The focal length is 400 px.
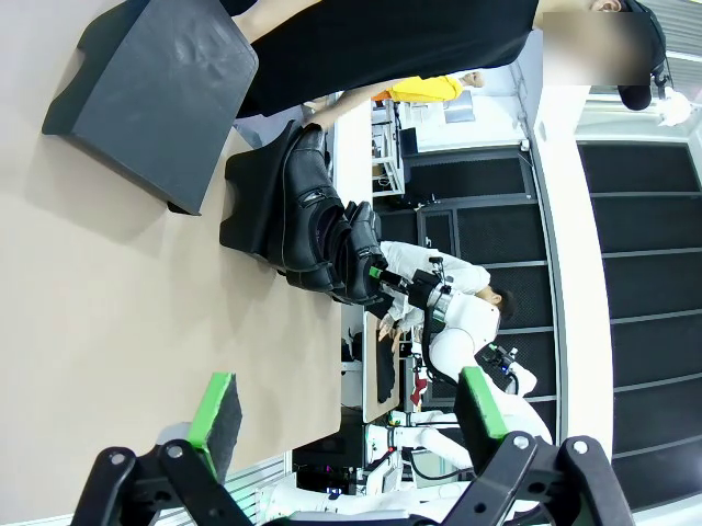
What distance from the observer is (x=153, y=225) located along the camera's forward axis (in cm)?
46.0

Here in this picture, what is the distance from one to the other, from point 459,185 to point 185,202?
17.945ft

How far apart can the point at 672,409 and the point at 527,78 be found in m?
4.74

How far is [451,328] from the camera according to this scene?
89.2 centimetres

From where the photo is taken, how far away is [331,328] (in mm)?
1147

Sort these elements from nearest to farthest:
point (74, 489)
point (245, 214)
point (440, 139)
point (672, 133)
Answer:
point (74, 489) < point (245, 214) < point (672, 133) < point (440, 139)

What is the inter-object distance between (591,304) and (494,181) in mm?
2209

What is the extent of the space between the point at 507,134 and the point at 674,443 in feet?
15.71

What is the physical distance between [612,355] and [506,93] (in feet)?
13.25

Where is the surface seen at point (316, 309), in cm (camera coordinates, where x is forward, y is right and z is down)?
(103.1, -8.8, 10.6)

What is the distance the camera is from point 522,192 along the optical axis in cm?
513.0

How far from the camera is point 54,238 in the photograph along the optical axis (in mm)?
310

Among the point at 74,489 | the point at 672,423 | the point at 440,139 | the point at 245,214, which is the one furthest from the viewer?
the point at 440,139

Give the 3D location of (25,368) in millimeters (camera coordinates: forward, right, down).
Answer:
(264, -292, 90)

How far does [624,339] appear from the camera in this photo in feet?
12.76

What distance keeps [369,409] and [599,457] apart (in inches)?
83.60

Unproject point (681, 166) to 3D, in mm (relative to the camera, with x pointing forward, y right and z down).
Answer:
(3953, 4535, -1409)

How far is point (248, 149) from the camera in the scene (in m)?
0.71

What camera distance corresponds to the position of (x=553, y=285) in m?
4.56

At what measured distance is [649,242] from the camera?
3999mm

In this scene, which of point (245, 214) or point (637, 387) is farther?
point (637, 387)

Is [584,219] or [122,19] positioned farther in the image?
[584,219]

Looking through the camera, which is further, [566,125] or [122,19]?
[566,125]
